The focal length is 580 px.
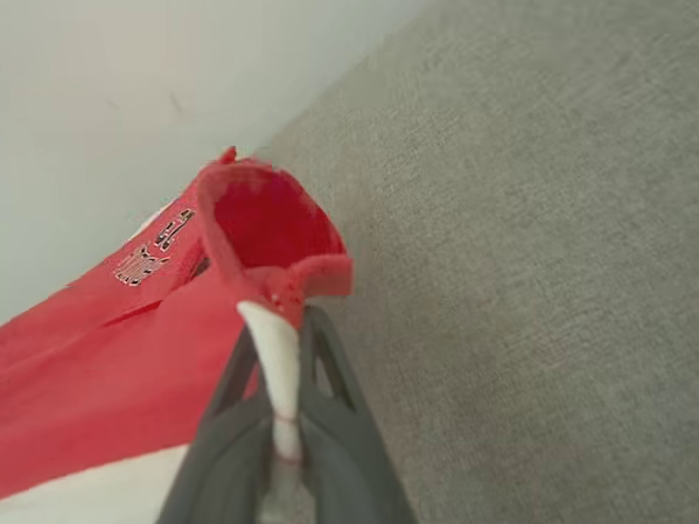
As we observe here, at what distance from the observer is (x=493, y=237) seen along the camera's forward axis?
0.654ft

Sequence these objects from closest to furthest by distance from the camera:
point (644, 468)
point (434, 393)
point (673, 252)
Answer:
point (644, 468), point (673, 252), point (434, 393)

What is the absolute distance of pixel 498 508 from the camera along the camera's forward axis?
0.153m

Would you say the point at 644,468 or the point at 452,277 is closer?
the point at 644,468

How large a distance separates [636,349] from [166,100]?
0.375m

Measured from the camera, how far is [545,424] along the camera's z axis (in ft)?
0.515

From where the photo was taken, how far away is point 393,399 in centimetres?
19.1

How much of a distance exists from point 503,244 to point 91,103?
349 mm

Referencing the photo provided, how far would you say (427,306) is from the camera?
0.202m

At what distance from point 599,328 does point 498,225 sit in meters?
0.053

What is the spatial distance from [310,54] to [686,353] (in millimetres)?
342

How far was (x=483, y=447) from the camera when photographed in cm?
16.4

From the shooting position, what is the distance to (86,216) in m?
0.490

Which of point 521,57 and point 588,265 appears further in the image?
point 521,57

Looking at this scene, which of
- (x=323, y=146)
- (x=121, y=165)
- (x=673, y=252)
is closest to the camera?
(x=673, y=252)

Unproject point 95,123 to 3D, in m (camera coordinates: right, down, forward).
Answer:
(-0.193, -0.106, 0.431)

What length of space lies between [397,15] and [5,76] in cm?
27.8

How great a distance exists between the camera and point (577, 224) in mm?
182

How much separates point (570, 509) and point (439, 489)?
1.48 inches

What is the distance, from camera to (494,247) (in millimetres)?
197

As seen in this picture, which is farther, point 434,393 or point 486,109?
point 486,109

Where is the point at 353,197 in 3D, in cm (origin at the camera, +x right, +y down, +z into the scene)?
(0.2, -2.9, 26.1)

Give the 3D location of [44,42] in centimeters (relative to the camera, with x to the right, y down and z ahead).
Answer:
(-20.6, -14.9, 38.5)
